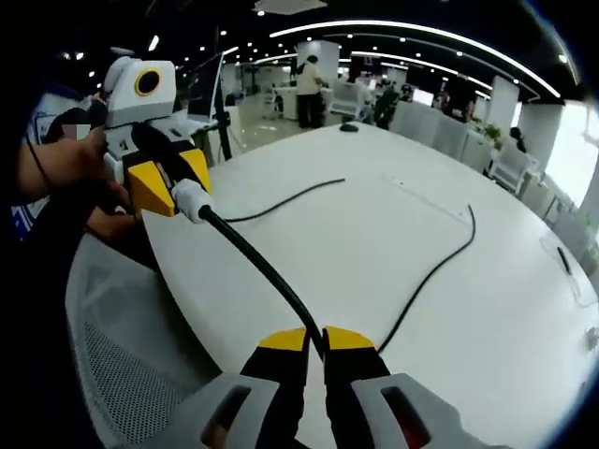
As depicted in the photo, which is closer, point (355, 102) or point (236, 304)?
point (236, 304)

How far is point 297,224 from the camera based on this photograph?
387 mm

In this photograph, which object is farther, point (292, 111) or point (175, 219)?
point (292, 111)

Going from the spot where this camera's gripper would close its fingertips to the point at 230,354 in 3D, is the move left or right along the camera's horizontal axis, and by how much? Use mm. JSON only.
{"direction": "left", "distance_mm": 104}

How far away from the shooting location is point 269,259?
32.3cm

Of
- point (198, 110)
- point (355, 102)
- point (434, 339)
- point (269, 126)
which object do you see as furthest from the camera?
point (269, 126)

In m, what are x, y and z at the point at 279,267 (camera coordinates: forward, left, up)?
(0.312, 0.046, -0.057)

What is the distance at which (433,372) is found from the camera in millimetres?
180

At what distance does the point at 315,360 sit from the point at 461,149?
3.748 ft

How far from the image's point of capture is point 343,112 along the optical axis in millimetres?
2523

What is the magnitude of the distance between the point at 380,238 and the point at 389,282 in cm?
9.8

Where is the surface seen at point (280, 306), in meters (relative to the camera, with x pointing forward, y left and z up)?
(0.264, 0.039, -0.104)

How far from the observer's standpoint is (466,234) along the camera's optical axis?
1.241ft

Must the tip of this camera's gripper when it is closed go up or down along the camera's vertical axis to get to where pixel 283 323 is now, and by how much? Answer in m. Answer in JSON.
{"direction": "down", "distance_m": 0.060}

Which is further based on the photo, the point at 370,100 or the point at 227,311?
the point at 370,100

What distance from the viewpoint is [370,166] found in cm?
58.7

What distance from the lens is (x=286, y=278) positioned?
298mm

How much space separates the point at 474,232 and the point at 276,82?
604.1 cm

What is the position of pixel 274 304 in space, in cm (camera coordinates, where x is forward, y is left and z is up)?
(26.5, 4.7, -10.2)

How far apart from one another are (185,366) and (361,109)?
3.23 m

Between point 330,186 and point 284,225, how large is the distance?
0.592ft

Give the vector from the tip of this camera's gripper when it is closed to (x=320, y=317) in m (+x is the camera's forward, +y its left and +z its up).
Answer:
(0.128, -0.013, -0.054)

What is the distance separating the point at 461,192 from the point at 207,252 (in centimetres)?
76.7

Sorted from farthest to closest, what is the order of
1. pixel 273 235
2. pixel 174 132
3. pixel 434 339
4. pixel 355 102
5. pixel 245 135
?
pixel 245 135 > pixel 355 102 > pixel 273 235 > pixel 434 339 > pixel 174 132

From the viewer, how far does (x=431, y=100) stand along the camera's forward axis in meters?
2.31

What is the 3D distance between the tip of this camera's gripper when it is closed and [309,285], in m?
0.17

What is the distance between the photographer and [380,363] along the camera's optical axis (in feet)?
0.21
